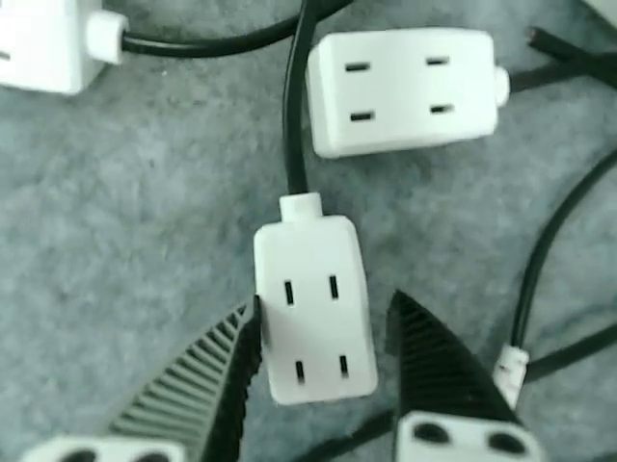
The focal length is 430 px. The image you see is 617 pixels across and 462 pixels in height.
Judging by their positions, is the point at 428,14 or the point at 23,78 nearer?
the point at 23,78

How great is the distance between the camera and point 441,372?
94 millimetres

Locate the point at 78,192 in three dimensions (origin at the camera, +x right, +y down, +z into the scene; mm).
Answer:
(-66, -11, 126)

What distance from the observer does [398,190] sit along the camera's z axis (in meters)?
0.135

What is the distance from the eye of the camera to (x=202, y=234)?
0.130 metres

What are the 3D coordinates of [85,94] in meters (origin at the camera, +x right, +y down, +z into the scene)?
(-0.062, -0.039, 0.123)

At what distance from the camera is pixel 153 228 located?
12.9cm

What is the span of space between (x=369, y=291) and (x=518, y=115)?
7.2 cm

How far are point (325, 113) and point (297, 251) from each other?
0.120 feet

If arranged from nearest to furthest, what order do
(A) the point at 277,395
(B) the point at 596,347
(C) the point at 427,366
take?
(C) the point at 427,366, (A) the point at 277,395, (B) the point at 596,347

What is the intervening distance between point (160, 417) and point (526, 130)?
13.0 centimetres

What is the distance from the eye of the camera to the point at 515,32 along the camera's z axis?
134 millimetres

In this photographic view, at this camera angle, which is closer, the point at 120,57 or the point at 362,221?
the point at 120,57

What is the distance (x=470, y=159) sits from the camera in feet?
0.448

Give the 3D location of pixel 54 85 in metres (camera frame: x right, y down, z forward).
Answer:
(-0.062, -0.036, 0.107)

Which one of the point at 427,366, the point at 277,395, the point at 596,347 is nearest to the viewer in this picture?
the point at 427,366

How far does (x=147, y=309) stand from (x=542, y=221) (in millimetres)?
127

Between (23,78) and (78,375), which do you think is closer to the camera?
(23,78)

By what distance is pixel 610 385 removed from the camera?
0.493ft

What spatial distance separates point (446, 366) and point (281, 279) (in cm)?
4.5

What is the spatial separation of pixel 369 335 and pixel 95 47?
101mm

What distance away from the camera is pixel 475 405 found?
8.6 centimetres

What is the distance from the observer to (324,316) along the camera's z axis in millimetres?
116
